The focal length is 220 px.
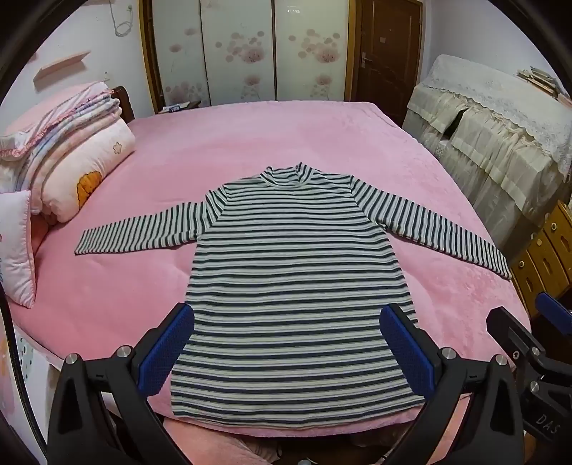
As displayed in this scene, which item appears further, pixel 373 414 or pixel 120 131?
pixel 120 131

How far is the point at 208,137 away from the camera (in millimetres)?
918

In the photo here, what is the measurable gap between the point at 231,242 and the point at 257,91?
6.733 feet

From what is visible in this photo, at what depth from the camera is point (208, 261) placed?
42.9 centimetres

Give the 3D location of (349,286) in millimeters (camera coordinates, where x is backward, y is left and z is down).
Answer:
(-388, -119, 80)

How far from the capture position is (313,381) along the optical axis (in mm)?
281

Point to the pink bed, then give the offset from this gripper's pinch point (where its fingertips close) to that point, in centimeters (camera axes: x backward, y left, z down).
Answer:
(250, 143), offset (-69.2, 13.8, -43.6)

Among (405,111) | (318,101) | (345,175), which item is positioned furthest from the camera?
(405,111)

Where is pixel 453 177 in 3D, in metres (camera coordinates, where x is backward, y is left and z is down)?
(-1.057, -1.075, -0.419)

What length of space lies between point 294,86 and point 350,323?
2.22 m

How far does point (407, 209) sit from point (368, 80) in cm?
263.1

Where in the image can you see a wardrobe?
(250, 50)

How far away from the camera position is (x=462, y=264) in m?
0.40

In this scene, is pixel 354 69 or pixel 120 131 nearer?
pixel 120 131

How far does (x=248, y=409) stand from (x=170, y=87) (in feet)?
8.88

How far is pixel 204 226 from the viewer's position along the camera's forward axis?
1.619 ft

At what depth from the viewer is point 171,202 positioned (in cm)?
58.1

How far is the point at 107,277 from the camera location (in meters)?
0.40

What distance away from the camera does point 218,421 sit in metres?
0.24
